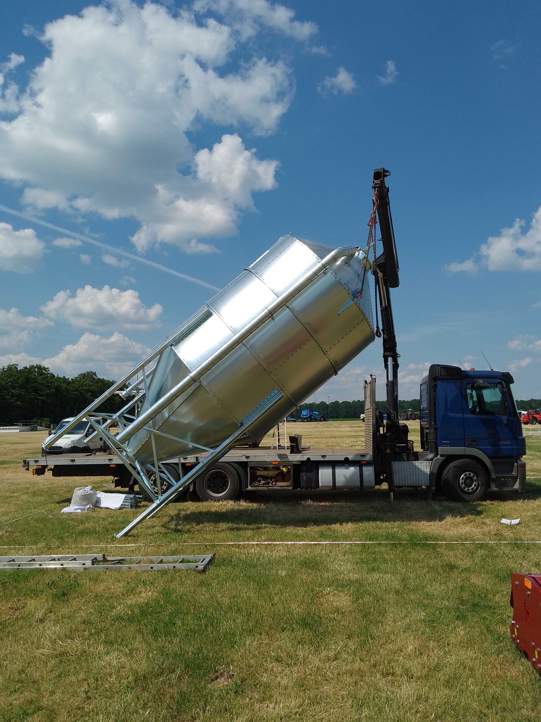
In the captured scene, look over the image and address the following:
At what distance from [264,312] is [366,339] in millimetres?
2434

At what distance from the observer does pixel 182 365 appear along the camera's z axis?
940 centimetres

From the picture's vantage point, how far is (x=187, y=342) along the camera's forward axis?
31.4 ft

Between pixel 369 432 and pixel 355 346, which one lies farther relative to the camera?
pixel 369 432

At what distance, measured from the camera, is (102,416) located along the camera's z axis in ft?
33.7

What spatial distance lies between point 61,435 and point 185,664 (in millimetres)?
7175

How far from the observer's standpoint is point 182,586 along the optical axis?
6441 millimetres

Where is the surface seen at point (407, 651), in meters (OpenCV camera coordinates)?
(1.29, 2.72, 4.71)

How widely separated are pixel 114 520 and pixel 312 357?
18.2 ft

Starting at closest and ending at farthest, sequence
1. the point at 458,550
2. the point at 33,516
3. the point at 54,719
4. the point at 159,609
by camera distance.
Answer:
1. the point at 54,719
2. the point at 159,609
3. the point at 458,550
4. the point at 33,516

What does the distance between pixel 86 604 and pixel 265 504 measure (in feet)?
21.9

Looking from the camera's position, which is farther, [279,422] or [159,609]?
[279,422]

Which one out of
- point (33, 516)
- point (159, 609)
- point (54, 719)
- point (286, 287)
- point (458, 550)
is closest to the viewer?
point (54, 719)

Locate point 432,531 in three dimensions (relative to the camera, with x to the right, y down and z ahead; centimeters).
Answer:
(297, 312, 923)

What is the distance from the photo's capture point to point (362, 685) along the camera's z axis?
4188 millimetres

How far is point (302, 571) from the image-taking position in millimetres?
6934

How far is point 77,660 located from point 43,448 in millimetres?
7230

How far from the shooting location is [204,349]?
933 centimetres

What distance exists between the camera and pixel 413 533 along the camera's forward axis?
8992 mm

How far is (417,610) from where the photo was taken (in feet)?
18.5

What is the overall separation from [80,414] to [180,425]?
2.17m

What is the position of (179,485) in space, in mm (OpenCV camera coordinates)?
(-1689, 2316, 9367)

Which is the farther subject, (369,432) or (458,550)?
(369,432)
